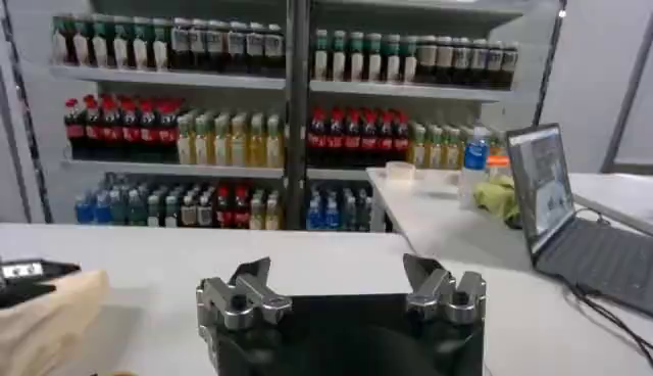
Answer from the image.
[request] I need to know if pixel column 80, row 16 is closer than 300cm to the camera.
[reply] yes
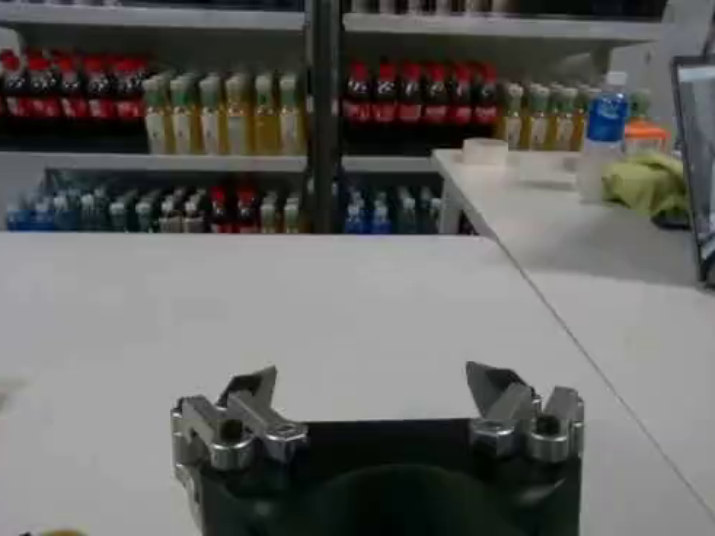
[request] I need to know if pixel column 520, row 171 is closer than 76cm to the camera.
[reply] no
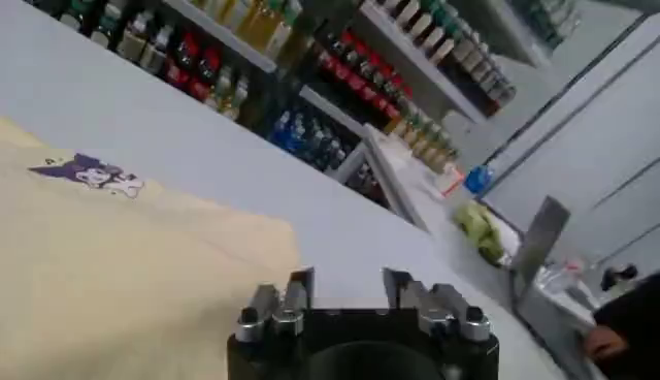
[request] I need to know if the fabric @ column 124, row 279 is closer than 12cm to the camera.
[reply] no
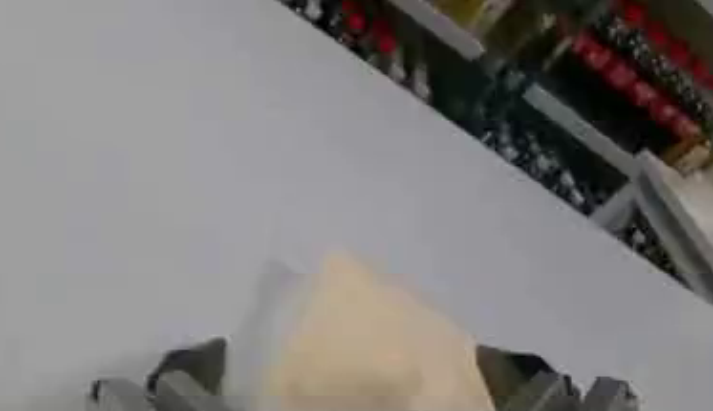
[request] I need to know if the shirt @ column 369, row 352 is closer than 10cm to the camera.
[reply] no
